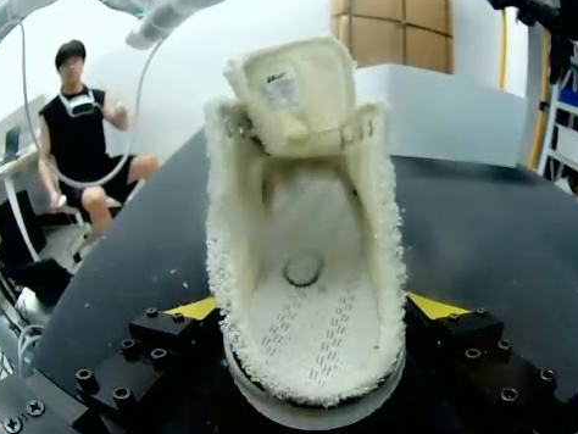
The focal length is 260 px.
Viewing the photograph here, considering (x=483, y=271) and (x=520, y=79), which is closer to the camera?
(x=483, y=271)

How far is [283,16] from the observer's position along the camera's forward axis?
3.913 feet

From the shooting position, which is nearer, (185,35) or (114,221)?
(114,221)

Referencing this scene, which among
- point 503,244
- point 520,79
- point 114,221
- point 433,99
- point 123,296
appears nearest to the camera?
point 123,296

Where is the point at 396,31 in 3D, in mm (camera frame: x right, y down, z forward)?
(608, -1110, 1142)

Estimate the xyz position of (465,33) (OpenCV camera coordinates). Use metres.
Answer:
(1.156, -1.257, 1.108)

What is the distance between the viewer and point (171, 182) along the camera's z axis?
30.3 cm

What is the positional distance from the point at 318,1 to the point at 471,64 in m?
1.11

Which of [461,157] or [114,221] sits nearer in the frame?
[114,221]

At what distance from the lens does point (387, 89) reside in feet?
1.06

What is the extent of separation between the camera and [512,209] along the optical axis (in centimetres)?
21.5

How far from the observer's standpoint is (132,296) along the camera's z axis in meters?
0.14

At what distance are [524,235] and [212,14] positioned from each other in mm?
1752

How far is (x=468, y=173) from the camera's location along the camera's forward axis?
0.31 m

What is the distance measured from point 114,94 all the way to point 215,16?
0.88 m

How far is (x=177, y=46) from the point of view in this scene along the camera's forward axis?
4.141 ft

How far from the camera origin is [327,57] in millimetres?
143

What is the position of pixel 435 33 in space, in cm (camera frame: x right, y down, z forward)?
(89.9, -117.6, 113.4)

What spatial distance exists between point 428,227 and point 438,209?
0.138 feet

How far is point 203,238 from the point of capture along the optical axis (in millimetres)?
194

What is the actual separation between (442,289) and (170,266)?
180 millimetres

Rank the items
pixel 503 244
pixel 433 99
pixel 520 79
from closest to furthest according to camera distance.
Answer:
pixel 503 244
pixel 433 99
pixel 520 79
